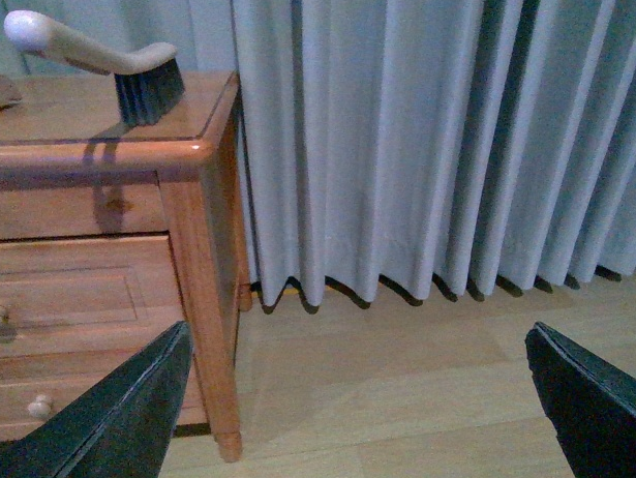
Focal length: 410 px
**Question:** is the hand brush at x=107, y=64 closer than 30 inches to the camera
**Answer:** yes

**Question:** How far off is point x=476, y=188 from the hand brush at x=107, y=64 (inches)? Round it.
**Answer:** Straight-line distance, the hand brush at x=107, y=64 to point x=476, y=188: 26 inches.

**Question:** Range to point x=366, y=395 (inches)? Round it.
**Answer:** From where the picture was taken, point x=366, y=395 is about 30 inches away.

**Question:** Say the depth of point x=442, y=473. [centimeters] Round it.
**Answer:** Point x=442, y=473 has a depth from the camera of 63 centimeters.

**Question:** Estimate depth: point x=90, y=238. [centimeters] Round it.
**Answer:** Seen from the camera, point x=90, y=238 lies at a depth of 43 centimeters.

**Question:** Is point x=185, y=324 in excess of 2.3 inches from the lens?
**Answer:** yes

